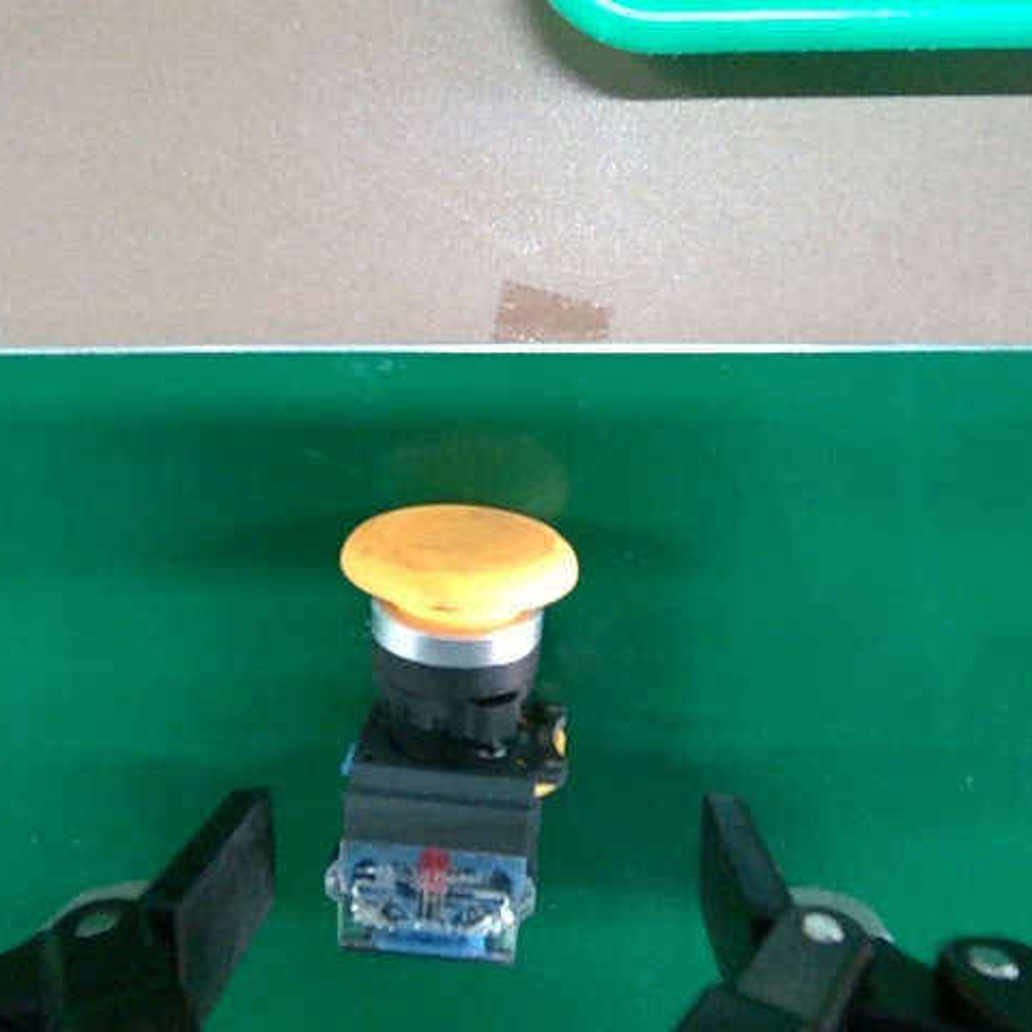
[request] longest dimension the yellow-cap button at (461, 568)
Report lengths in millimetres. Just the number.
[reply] 40
